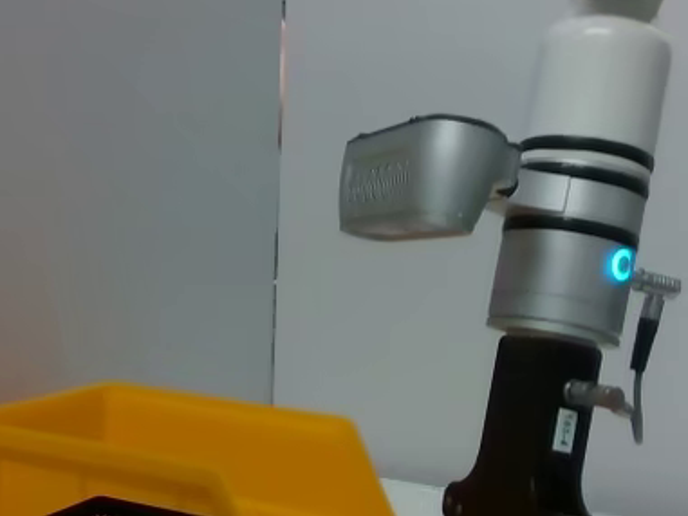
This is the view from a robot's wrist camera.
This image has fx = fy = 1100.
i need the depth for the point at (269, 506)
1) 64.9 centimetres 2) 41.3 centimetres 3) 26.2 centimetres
1
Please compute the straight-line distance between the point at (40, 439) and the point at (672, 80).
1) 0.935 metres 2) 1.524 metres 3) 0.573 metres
3
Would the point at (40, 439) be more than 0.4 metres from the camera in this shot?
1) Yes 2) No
1
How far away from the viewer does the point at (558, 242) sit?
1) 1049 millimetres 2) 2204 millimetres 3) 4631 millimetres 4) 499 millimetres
4
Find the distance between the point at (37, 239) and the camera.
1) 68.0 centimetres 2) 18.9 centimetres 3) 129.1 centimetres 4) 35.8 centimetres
1
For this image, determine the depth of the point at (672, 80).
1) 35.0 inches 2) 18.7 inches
1
